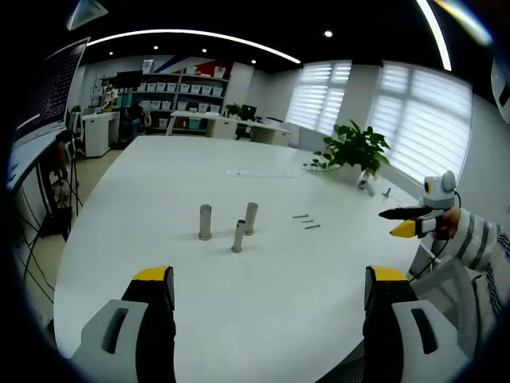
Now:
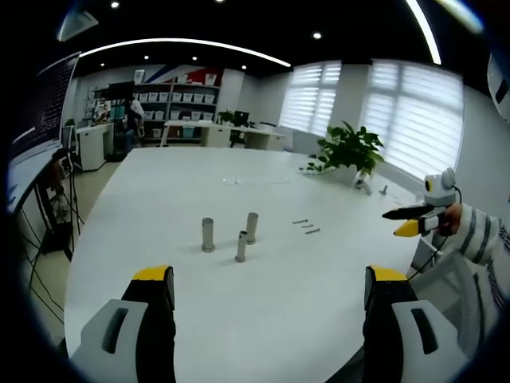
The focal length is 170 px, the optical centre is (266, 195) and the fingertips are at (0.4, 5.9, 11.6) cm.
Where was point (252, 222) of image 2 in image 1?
[251, 212]
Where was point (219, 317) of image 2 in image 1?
[215, 305]
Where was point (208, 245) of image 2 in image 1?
[205, 233]
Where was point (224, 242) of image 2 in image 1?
[221, 231]
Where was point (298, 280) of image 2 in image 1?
[295, 273]
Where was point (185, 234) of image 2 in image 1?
[182, 223]
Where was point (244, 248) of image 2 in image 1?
[241, 238]
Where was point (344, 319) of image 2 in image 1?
[340, 315]
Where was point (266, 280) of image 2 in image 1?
[263, 271]
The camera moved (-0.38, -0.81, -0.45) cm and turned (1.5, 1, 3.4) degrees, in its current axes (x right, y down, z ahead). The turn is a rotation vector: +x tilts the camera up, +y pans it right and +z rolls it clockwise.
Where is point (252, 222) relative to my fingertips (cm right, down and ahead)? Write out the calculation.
Match in image 1: (251, 212)
Lens distortion: small
Without the rotation = (251, 212) rotated by (-1.5, -1, -3.4) degrees = (249, 217)
Shift in y = 217 - 222 = -5 px, too small to triangulate
Depth by eye ≈ 31.5 cm
Right of the camera ≈ -2.8 cm
Down from the camera ≈ 5.0 cm
Offset = (right, down, depth) - fingertips = (-2.8, 5.0, 31.5) - (0.4, 5.9, 11.6) = (-3.2, -0.9, 19.9) cm
Between the fingers? no
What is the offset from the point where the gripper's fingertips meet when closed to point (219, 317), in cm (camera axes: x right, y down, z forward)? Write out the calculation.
Match in image 1: (215, 305)
Lens distortion: too large to triangulate
Depth by eye ≈ 18.1 cm
Right of the camera ≈ -6.5 cm
Down from the camera ≈ 16.6 cm
Offset = (right, down, depth) - fingertips = (-6.5, 16.6, 18.1) - (0.4, 5.9, 11.6) = (-6.9, 10.7, 6.5) cm
Between the fingers? no
